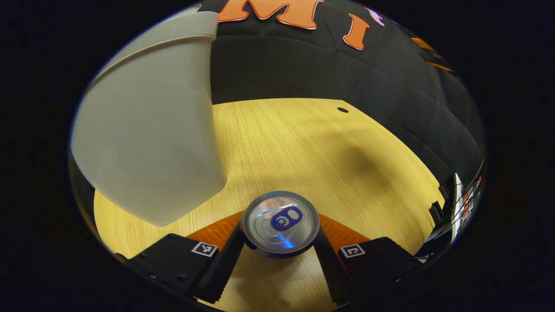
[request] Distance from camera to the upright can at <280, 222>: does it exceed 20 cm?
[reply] no
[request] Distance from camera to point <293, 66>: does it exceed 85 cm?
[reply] no
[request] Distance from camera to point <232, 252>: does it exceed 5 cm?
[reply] yes
